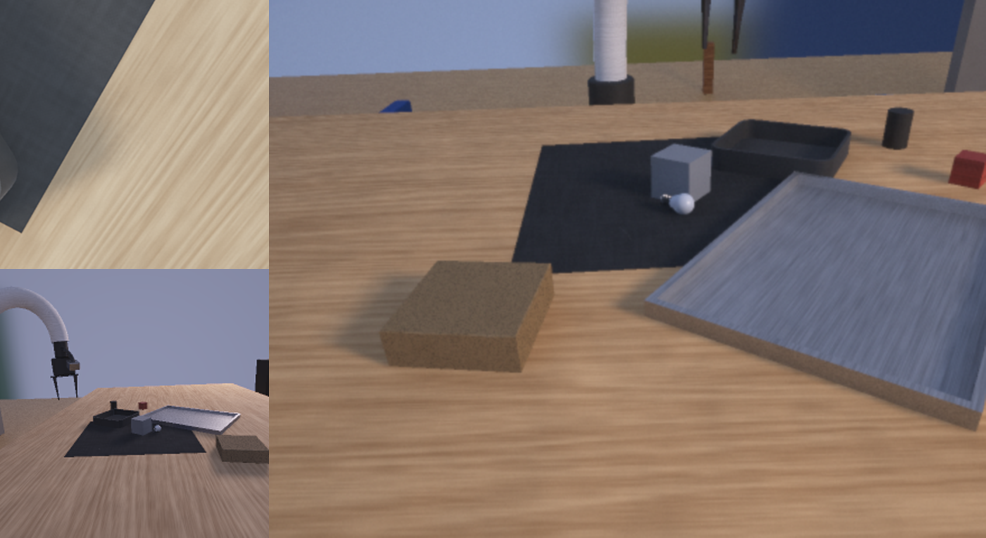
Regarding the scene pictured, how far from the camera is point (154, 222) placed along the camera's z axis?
0.238 metres

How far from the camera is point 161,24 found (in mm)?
209

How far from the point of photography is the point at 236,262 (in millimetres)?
244

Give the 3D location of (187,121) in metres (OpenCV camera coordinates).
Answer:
(0.030, -0.007, 0.222)

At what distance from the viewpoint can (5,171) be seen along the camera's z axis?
0.212 m

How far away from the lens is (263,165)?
0.227 metres

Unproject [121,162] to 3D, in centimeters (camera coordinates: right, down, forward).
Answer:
(-0.8, 1.6, 22.9)

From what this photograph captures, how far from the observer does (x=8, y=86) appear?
0.219 meters

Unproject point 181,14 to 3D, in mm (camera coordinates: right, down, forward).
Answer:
(25, -64, 208)

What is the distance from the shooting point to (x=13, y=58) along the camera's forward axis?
8.47 inches

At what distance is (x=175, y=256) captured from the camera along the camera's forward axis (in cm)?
24.4

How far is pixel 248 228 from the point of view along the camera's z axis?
0.780 feet

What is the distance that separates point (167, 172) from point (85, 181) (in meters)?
0.049
